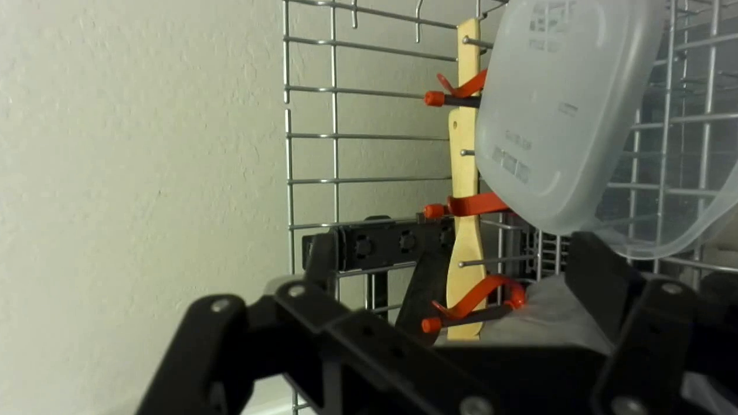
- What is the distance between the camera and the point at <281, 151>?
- 50.5 centimeters.
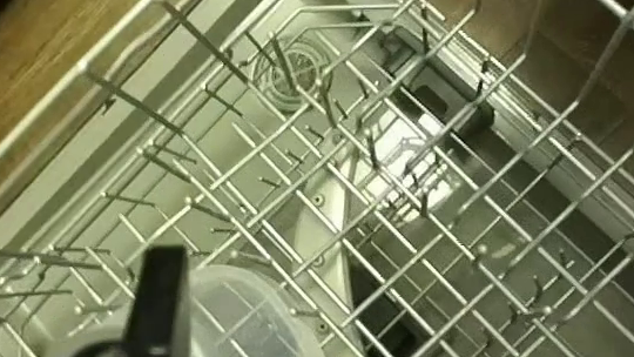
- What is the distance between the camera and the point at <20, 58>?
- 115.9 centimeters.
